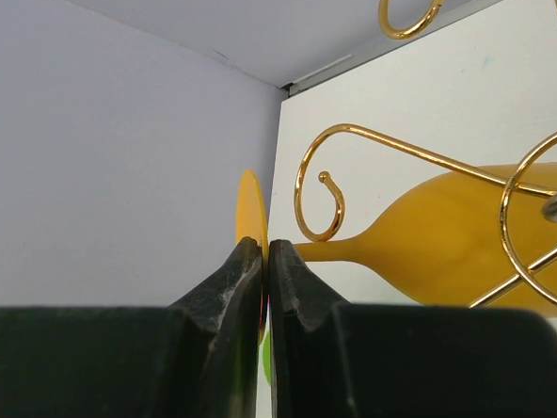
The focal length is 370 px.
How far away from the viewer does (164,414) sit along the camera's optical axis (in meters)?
0.029

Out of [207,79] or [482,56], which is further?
[207,79]

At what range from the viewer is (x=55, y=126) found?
0.571m

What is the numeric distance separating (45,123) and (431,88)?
58.2 cm

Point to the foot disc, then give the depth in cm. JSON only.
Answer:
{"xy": [249, 209], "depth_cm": 16.3}

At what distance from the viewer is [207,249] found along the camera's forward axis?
73.3 centimetres

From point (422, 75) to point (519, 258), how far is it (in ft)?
1.457

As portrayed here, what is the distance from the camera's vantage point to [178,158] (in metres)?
0.699

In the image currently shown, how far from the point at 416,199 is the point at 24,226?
0.578 meters

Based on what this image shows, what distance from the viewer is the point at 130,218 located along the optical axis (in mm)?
640

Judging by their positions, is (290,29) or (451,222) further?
(290,29)

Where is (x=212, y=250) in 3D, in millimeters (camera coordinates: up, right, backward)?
(-84, -133, -740)

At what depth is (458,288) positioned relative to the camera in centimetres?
16.4

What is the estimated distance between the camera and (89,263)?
1.965 ft

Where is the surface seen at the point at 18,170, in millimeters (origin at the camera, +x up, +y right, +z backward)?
(57, -389, -540)

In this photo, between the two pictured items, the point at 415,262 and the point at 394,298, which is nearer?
the point at 415,262

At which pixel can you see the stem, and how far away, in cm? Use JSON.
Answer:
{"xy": [326, 251], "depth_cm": 16.8}

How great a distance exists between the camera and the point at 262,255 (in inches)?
4.79

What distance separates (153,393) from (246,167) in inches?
30.49
